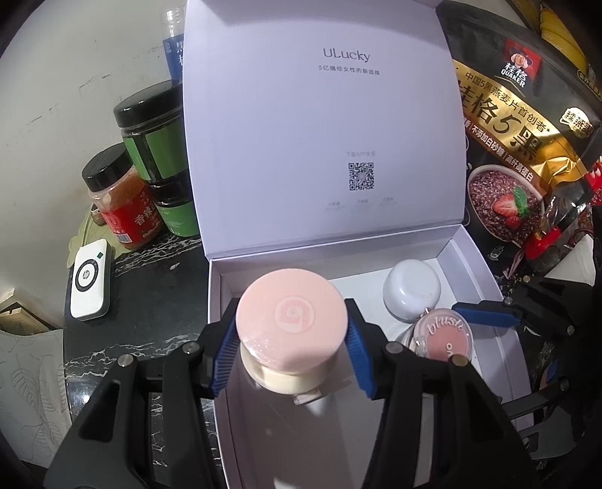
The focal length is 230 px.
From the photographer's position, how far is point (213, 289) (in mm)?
147

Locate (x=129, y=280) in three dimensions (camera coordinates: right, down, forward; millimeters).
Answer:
(-179, 43, 205)

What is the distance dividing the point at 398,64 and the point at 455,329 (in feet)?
0.67

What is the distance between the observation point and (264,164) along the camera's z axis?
0.14m

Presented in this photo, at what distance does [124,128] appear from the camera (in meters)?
0.13

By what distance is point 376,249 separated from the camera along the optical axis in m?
0.18

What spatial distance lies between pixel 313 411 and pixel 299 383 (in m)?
0.07

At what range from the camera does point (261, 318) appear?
0.10 metres

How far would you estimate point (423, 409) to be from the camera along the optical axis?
0.13m

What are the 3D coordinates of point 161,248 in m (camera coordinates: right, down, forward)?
(-0.149, 0.008, 0.231)

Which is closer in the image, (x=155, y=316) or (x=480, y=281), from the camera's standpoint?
(x=480, y=281)

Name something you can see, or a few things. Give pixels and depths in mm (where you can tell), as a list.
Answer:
- white pot (411, 297): 157 mm
- open white gift box (475, 263): 162 mm
- red-labelled spice jar (124, 203): 185 mm
- compact (445, 336): 128 mm
- large black oat bag (514, 132)
- pink-lidded cream jar (291, 319): 96 mm

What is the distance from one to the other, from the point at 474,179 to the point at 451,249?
80 millimetres

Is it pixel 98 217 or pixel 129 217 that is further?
pixel 98 217

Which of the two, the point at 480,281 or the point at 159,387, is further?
the point at 480,281

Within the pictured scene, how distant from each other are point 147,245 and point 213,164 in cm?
16.6

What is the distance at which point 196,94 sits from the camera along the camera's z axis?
116 mm

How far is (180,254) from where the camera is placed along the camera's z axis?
22.7 cm
